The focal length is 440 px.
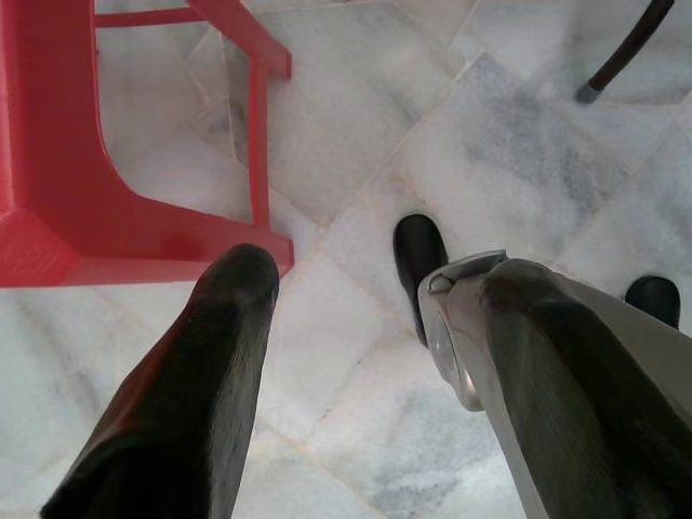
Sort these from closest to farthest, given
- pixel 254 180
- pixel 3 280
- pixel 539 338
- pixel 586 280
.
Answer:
pixel 539 338
pixel 3 280
pixel 254 180
pixel 586 280

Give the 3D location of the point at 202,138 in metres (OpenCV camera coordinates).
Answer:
(-0.210, -0.174, 0.629)

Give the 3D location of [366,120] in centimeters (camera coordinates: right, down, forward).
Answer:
(2.5, -19.6, 61.7)

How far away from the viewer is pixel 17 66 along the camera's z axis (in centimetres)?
20.8

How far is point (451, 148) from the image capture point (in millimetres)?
612

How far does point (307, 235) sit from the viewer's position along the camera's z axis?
0.634 m

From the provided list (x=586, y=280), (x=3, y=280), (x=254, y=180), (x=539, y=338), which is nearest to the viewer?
(x=539, y=338)

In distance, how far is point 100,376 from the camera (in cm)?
67.0

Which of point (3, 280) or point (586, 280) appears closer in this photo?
point (3, 280)

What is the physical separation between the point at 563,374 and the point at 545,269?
0.037 metres

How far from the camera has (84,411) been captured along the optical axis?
67.4cm

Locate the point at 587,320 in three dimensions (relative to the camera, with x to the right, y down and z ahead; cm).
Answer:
(4.0, 1.0, 7.3)

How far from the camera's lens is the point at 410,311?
0.627 meters

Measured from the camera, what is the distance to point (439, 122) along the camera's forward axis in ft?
2.004

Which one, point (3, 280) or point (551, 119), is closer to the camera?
point (3, 280)

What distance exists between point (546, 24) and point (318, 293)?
1.608 feet

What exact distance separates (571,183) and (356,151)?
30.4cm

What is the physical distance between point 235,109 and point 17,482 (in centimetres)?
68.3

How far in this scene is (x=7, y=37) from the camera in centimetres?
20.3

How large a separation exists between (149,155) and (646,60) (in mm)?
705

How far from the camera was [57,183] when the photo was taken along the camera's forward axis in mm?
230

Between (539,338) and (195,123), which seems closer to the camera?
(539,338)

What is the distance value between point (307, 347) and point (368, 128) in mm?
329
